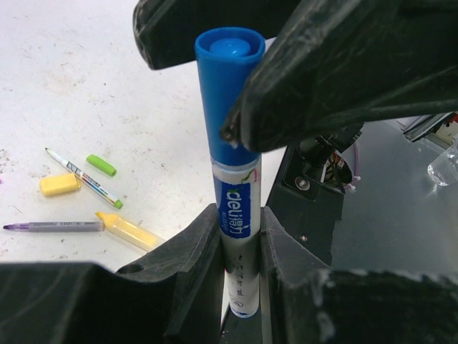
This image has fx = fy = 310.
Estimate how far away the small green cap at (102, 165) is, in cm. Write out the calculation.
True span ≈ 4.5 cm
Edges: (88, 156), (115, 173)
Span in pixels = sqrt((115 - 88)^2 + (173 - 156)^2) = 32 px
Distance = focal length * true span / span in pixels = 310 * 4.5 / 32 = 43.6 cm
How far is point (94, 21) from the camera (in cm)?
60.0
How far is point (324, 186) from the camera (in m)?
0.588
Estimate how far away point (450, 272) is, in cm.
59.9
